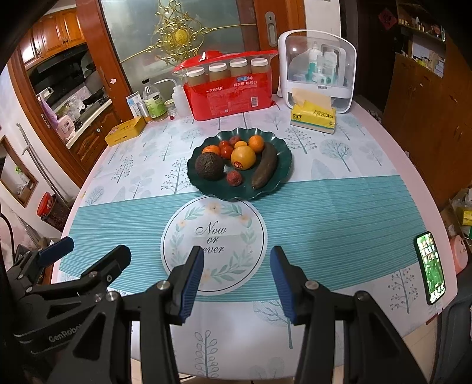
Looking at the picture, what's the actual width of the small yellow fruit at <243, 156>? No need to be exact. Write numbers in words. five centimetres
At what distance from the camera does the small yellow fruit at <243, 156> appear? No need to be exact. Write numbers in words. thirty-seven centimetres
